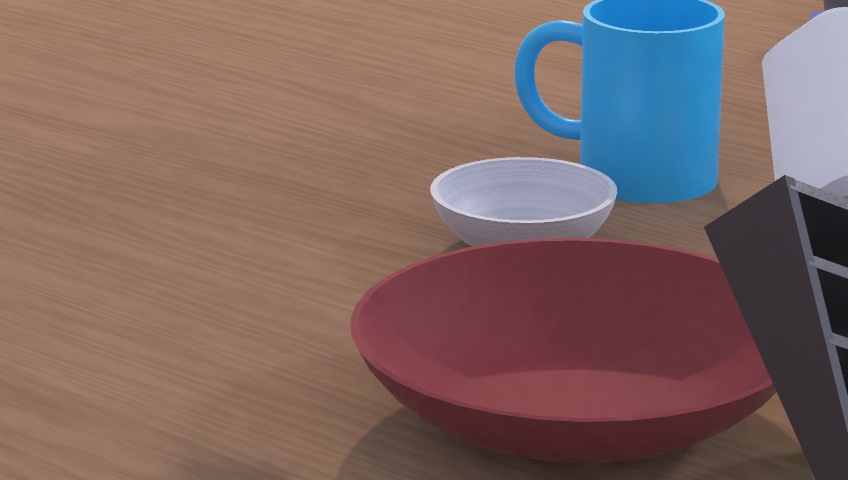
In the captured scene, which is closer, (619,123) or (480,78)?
(619,123)

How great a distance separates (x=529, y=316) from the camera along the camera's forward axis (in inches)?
42.52

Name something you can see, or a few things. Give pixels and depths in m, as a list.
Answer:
- mug [640,94]: 1.224 m

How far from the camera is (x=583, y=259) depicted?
1.090m

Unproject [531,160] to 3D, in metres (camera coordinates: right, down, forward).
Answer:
(0.050, -0.037, 1.220)

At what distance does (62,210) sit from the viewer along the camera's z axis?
1.236 meters

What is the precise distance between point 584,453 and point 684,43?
0.323 metres

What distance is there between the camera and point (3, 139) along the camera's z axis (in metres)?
1.330

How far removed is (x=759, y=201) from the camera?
64.0 cm

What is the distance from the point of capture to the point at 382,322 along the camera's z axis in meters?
1.037

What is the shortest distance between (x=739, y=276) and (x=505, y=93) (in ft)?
2.485

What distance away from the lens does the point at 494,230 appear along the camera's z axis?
115.0 cm

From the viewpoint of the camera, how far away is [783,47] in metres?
0.686

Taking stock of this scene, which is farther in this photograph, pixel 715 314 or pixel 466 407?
pixel 715 314

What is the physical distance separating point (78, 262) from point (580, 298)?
0.239 metres

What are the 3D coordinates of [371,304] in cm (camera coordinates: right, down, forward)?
(-2.1, 2.6, 103.5)

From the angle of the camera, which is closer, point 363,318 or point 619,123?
point 363,318

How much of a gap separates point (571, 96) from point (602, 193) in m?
0.204
